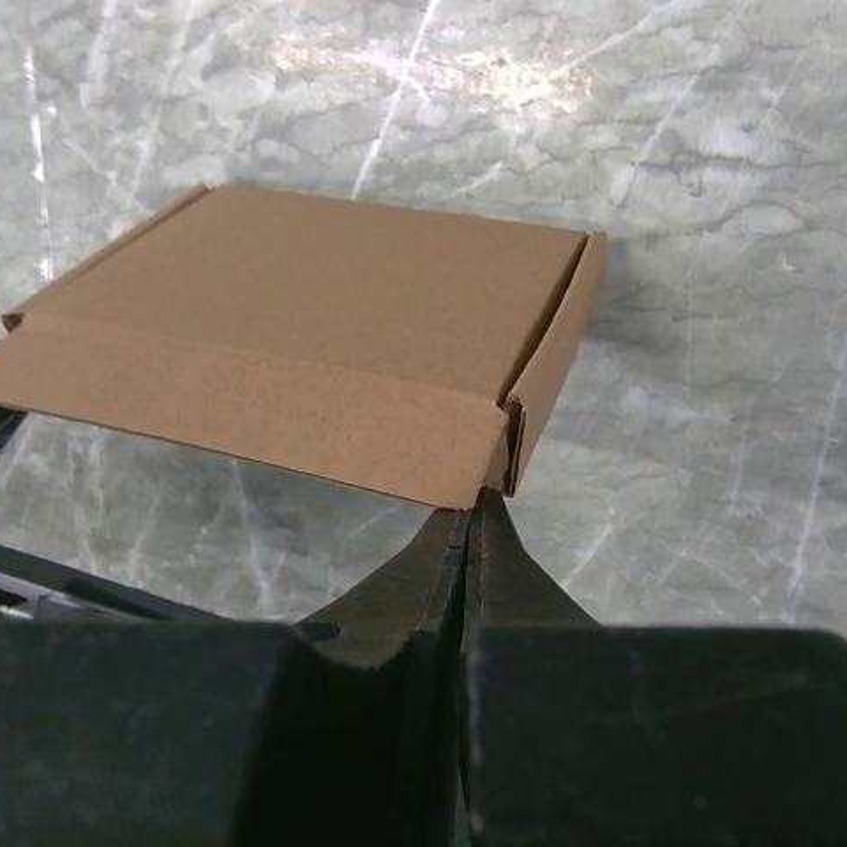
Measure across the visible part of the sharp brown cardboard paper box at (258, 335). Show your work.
Physical size ~ 13.1 cm
Edges: (23, 305), (563, 375)
Size in pixels = sqrt((563 - 23)**2 + (375 - 305)**2) = 545 px
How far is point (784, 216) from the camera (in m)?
0.190
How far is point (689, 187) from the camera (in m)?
0.194
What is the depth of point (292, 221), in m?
0.199
